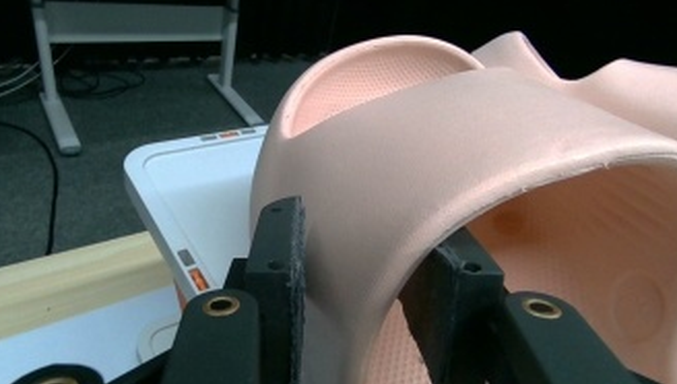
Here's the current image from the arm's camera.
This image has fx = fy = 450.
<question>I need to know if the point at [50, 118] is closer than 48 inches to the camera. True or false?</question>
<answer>False.</answer>
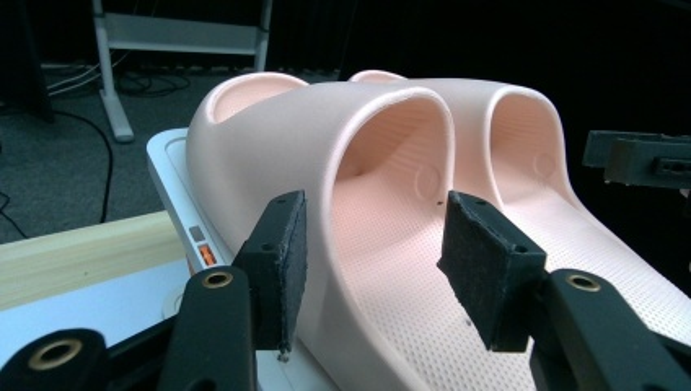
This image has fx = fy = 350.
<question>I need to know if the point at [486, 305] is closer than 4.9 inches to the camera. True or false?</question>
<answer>True.</answer>
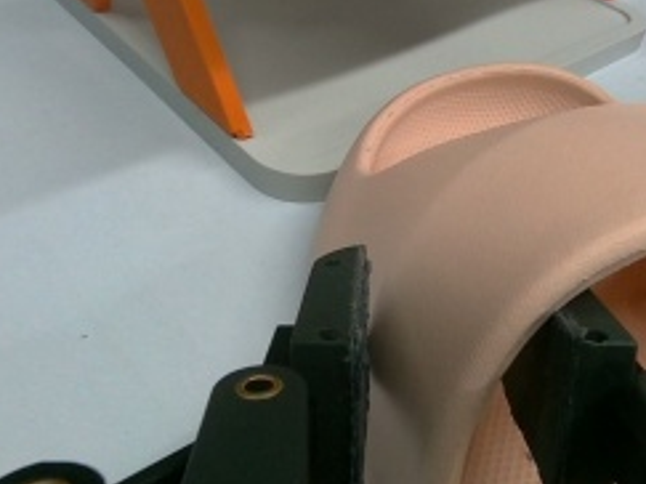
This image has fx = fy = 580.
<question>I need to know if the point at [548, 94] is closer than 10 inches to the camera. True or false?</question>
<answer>True.</answer>
